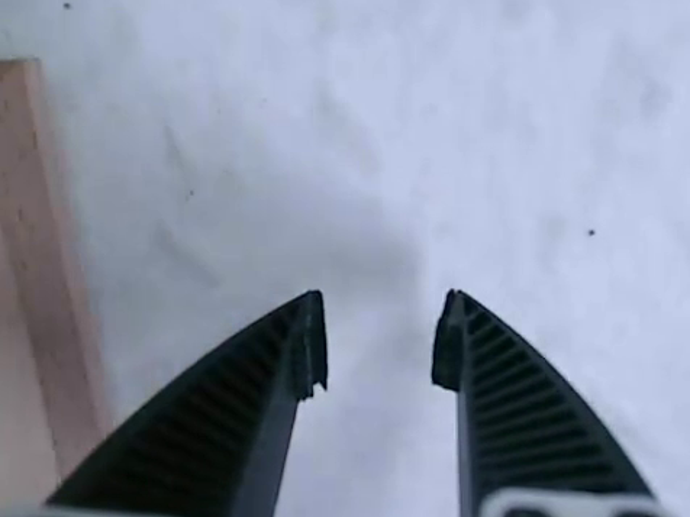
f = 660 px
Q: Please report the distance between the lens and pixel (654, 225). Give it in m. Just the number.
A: 0.129
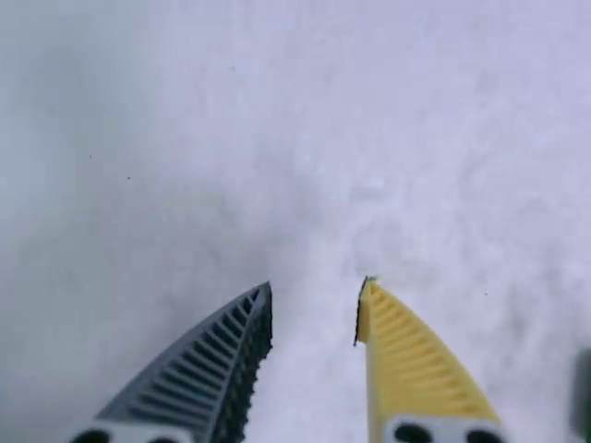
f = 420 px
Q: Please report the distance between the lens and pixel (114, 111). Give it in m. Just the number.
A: 0.169
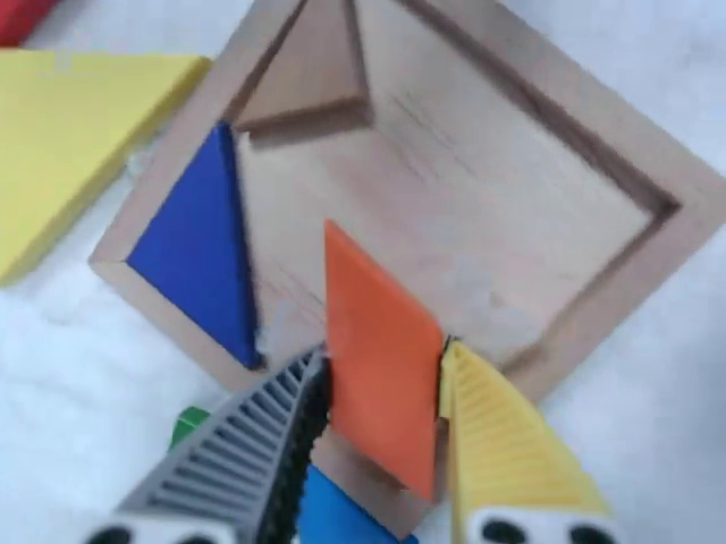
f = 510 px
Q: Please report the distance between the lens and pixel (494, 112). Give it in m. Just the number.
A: 0.129
